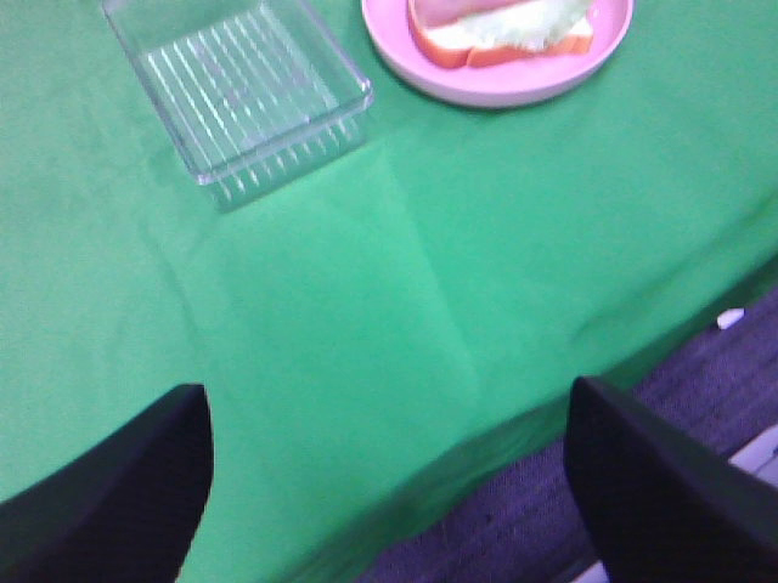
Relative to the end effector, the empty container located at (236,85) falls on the left.
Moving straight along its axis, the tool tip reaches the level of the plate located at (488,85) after 15 inches.
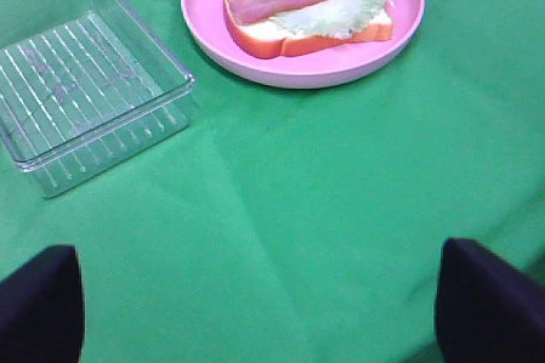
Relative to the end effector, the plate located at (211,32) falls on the left.
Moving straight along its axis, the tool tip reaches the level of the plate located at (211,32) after 16 inches.
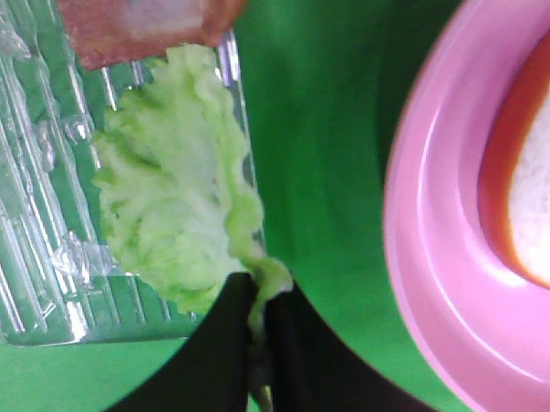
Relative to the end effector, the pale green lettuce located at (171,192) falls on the left.
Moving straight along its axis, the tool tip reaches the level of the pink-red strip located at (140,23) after 2 inches.
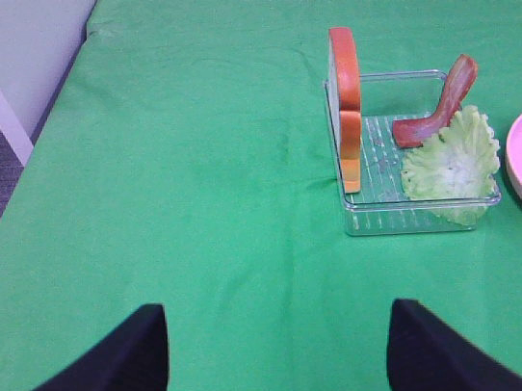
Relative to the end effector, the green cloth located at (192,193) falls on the left.
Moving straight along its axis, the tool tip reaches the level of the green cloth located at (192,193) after 14 inches.
